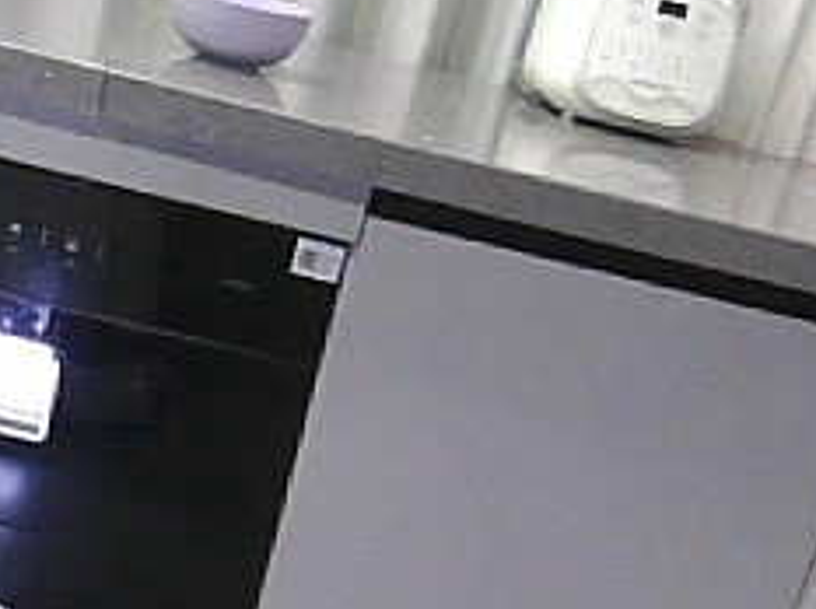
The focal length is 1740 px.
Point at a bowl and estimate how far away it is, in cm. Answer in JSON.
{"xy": [246, 29], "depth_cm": 152.9}
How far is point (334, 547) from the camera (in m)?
1.552
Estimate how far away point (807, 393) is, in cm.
147.3
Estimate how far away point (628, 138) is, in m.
1.795
